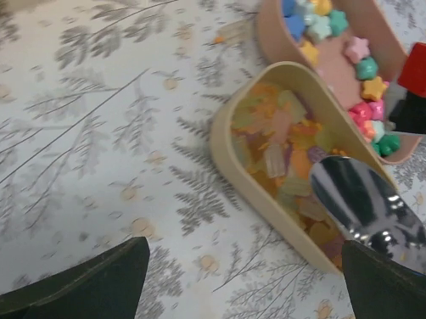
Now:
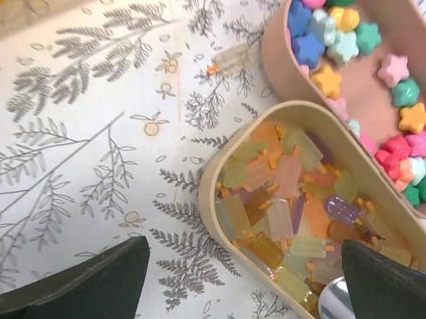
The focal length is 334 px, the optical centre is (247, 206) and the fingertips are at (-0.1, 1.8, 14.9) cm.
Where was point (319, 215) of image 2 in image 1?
[303, 162]
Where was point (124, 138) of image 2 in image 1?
[149, 89]
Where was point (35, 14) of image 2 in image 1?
out of view
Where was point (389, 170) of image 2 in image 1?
[358, 126]
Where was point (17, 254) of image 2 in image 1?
[62, 180]
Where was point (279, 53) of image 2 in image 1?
[273, 26]
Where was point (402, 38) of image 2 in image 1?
[363, 24]
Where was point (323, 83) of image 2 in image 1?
[305, 54]
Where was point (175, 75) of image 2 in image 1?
[189, 41]
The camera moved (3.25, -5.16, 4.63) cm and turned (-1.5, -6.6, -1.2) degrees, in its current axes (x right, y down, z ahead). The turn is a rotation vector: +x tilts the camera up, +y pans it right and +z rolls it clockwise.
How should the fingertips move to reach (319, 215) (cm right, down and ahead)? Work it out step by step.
Match in image 1: (303, 162)
Lens distortion: small
Corrected for the turn = (303, 162) rotated by (1.5, 6.6, 1.2) degrees = (345, 153)
Parallax in y = 153 - 215 = -62 px
Pixels from centre = 153 - 206 = -53 px
Depth = (focal length · move down - pixels from centre · move ahead) / parallax = (334 · (-5.16) - (-53) · 4.63) / (-62) = (-1723.44 - (-245.39)) / (-62) = -1478.05 / (-62) = 23.8 cm
Right of the camera = (x - centre x) · depth / focal length = (319 - 247) · 23.8 / 334 = 5.1 cm
Down from the camera = (y - centre y) · depth / focal length = (215 - 206) · 23.8 / 334 = 0.6 cm
From the fingertips = (right, down, depth) - fingertips = (5.1, 0.6, 23.8) - (-0.1, 1.8, 14.9) = (5.2, -1.2, 8.9) cm
Between the fingers? no
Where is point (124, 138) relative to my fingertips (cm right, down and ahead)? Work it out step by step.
Match in image 1: (149, 89)
Lens distortion: small
Corrected for the turn = (149, 89) rotated by (1.5, 6.6, 1.2) degrees = (191, 81)
Parallax in x = 191 - 124 = 67 px
Pixels from centre = 191 - 247 = -56 px
Depth = (focal length · move right - pixels from centre · move ahead) / parallax = (334 · 3.25 - (-56) · 4.63) / 67 = (1085.5 - (-259.28)) / 67 = 1344.78 / 67 = 20.1 cm
Right of the camera = (x - centre x) · depth / focal length = (124 - 247) · 20.1 / 334 = -7.4 cm
Down from the camera = (y - centre y) · depth / focal length = (138 - 206) · 20.1 / 334 = -4.1 cm
From the fingertips = (right, down, depth) - fingertips = (-7.4, -4.1, 20.1) - (-0.1, 1.8, 14.9) = (-7.3, -5.9, 5.2) cm
Between the fingers? no
